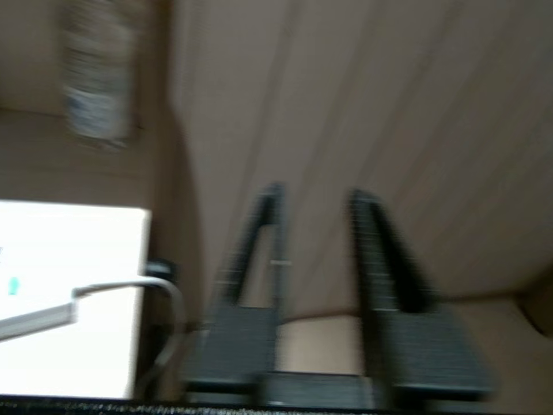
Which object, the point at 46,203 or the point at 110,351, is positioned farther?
the point at 46,203

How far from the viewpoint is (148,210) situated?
0.400 meters

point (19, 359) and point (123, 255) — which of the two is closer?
point (19, 359)

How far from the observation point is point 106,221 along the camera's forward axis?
37.9cm

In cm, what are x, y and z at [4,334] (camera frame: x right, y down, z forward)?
(-20.8, 9.7, 28.6)

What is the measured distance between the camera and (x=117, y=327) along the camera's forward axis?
309mm

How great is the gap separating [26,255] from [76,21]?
214mm

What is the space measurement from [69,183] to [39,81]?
0.122 metres

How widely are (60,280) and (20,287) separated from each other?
0.096 feet

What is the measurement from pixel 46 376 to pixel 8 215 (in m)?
0.169

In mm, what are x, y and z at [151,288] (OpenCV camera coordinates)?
(-117, 76, 351)

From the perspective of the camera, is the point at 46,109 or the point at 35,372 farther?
the point at 46,109

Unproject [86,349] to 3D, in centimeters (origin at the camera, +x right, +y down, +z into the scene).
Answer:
(-14.8, 11.1, 29.2)

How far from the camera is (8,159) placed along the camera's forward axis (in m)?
0.411

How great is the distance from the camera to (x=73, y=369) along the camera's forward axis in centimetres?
28.1

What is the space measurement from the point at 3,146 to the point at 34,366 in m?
0.270

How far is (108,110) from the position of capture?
1.256ft

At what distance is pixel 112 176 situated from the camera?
424 millimetres

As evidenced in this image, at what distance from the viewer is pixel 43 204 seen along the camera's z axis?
0.378 metres

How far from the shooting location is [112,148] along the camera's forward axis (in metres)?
0.441

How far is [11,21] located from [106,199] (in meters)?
0.197
